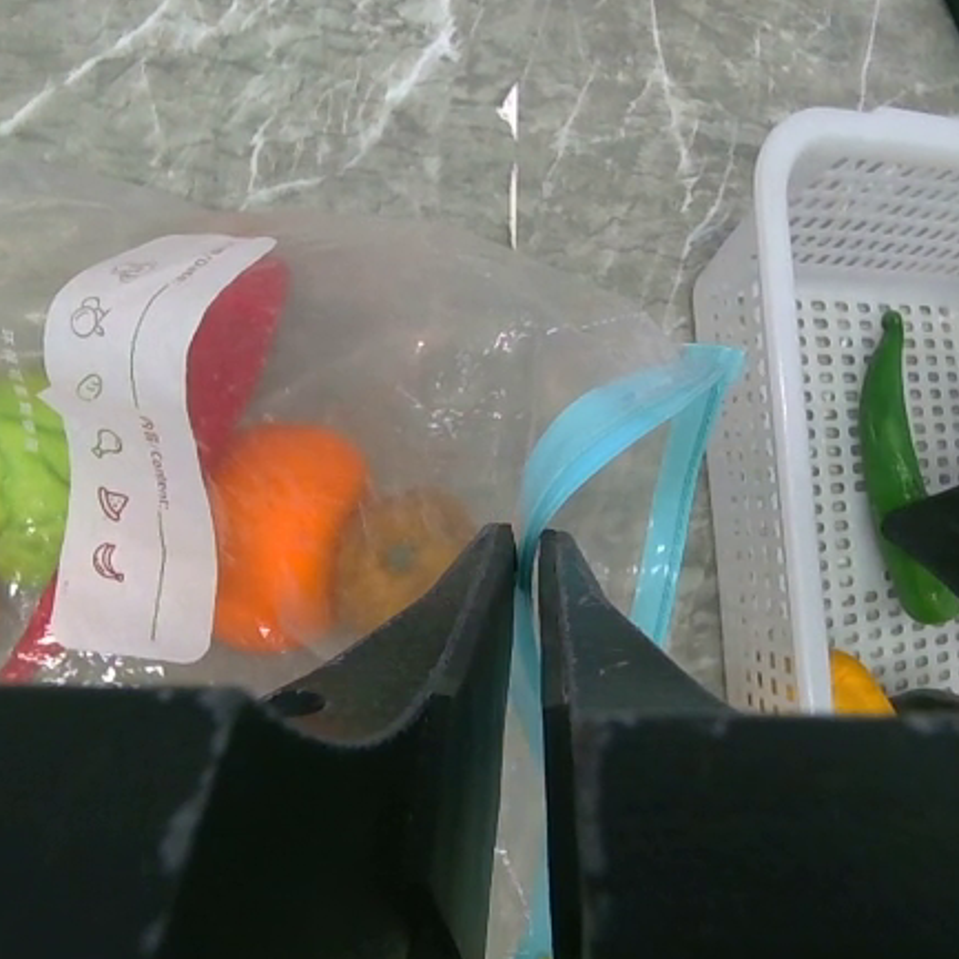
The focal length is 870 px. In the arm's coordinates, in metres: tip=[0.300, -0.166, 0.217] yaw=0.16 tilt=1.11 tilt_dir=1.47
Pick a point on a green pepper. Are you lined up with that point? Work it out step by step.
Green pepper: pixel (887, 448)
Where the gripper would land if lowered vertically: (352, 560)
Error right in the image ≈ 0.277 m
Error up in the image ≈ 0.064 m
Image right, in the arm's axes = (cos(yaw), sin(yaw)) = (cos(0.16), sin(0.16)) = (0.987, 0.159)
Image up, in the arm's axes = (-sin(yaw), cos(yaw)) = (-0.159, 0.987)
Move = error right × image right + error up × image up = 0.277 × (0.987, 0.159) + 0.064 × (-0.159, 0.987) = (0.263, 0.107) m
New position = tip + move = (0.300, -0.166) + (0.263, 0.107) = (0.563, -0.059) m
Length of the move = √(0.263² + 0.107²) = 0.284 m
Lined up (within 0.02 m)? 0.284 ≥ 0.02, so no
